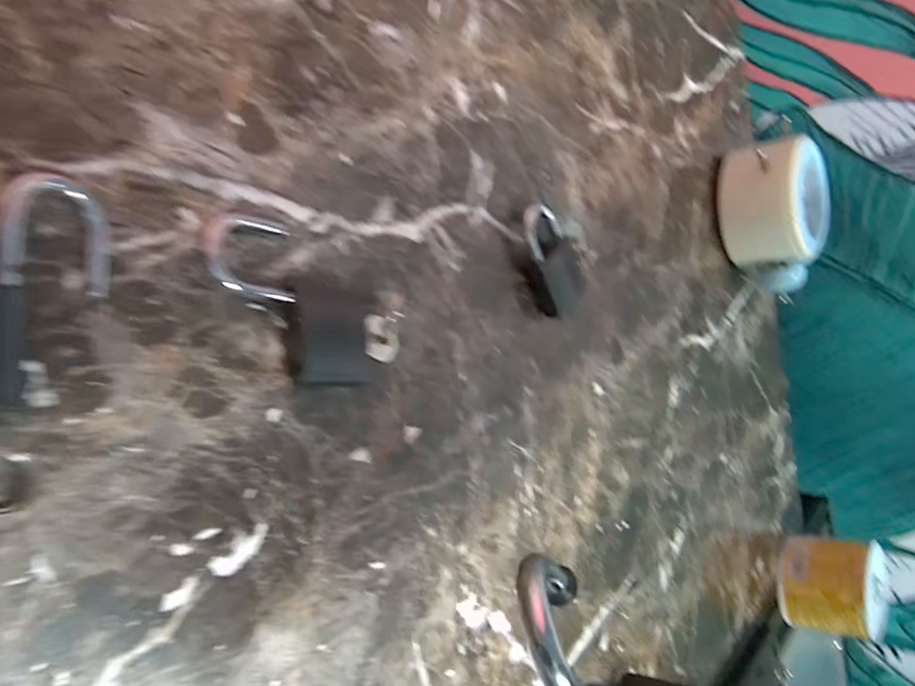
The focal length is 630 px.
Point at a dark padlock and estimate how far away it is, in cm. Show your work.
Position in the image: (557, 278)
Edges: (533, 206), (567, 313)
Apparent size = sqrt((567 - 533)**2 + (313 - 206)**2) = 112 px
True size ~ 5.2 cm
Depth = focal length * true size / apparent size = 630 * 5.2 / 112 = 29.2 cm
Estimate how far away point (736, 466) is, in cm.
49.1
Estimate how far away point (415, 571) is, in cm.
25.5
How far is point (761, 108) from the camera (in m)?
0.592
